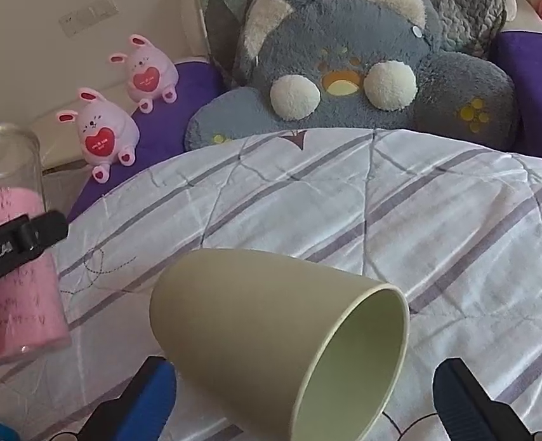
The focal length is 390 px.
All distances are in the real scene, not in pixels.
distance the point at 400,347 to the point at 407,427	3.8 cm
distance the point at 532,245 to the point at 248,201	18.8 cm
distance the point at 111,39 to the point at 85,231	113.8 cm
